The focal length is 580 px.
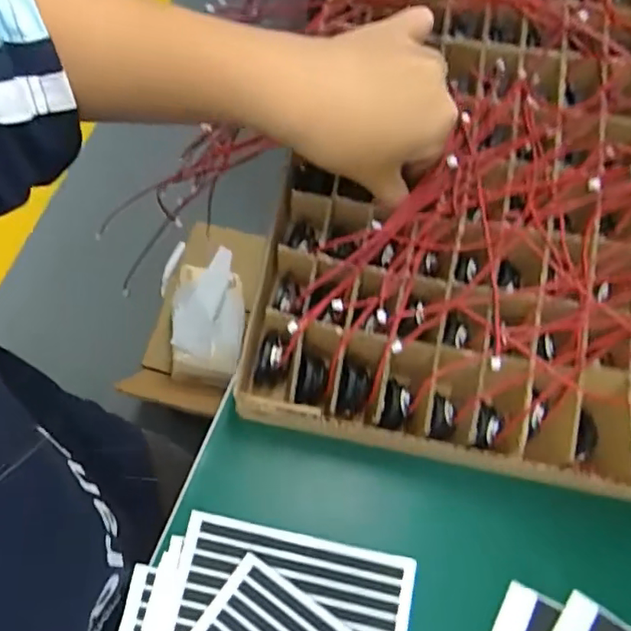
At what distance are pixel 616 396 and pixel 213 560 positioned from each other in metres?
0.227

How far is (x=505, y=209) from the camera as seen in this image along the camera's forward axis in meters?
0.353

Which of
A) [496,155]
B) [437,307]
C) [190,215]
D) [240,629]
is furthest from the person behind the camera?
[190,215]

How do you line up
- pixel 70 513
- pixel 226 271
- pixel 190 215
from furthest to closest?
pixel 190 215 → pixel 226 271 → pixel 70 513

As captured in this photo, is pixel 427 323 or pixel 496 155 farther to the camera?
pixel 496 155

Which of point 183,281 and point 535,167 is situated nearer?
point 535,167

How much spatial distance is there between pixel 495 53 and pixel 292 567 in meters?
0.341

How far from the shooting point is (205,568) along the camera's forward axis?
29.1 cm

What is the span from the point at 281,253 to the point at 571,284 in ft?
0.513

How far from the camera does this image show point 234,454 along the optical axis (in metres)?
0.330

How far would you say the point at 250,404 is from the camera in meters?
0.293

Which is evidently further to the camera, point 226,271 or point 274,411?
point 226,271

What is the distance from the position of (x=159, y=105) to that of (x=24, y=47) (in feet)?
0.212

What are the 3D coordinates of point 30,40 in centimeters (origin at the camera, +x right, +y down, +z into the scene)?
(-12.9, -12.1, 27.0)

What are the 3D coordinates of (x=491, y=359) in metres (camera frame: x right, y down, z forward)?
(0.089, 0.025, 0.310)

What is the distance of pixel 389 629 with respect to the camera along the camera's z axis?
0.939 ft

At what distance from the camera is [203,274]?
0.820 m

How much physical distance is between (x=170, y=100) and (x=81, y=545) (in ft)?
0.724

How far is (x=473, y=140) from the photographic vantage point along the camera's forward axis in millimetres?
369

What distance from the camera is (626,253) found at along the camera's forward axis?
13.37 inches

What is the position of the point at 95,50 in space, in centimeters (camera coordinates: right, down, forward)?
(-10.7, -12.5, 29.3)

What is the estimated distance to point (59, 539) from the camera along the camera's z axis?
9.37 inches

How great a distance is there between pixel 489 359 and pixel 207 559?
0.598 ft
